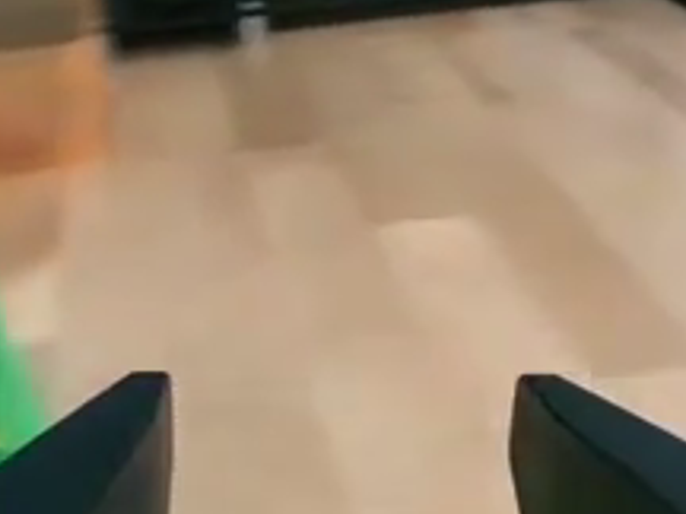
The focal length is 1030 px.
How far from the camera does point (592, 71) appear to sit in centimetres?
64.4

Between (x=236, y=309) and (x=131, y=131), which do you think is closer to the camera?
(x=236, y=309)

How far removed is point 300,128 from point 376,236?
0.442ft

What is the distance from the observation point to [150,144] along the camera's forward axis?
1.875 ft

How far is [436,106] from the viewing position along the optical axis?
60.1 cm

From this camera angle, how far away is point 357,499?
0.324 meters

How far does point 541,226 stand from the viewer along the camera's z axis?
472 mm

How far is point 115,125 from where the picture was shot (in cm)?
59.7

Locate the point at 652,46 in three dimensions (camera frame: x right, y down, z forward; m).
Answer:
(0.197, -0.136, 0.680)

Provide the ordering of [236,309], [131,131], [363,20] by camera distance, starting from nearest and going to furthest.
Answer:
[236,309] → [131,131] → [363,20]

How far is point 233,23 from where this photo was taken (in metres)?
0.716

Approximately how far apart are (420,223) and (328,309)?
8.1 cm

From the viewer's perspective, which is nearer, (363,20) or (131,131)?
(131,131)

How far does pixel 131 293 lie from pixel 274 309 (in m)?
0.064

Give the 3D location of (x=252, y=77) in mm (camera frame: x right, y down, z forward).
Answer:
(-60, -116, 659)

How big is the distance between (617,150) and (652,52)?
0.160 m

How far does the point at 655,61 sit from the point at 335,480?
0.426m

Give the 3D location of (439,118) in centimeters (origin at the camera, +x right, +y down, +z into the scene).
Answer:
(5.3, -7.8, 58.7)

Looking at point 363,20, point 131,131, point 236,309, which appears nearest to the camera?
point 236,309

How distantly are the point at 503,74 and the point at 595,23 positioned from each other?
12.1cm

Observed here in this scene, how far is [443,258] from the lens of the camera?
0.450 metres

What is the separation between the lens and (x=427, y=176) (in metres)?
0.520
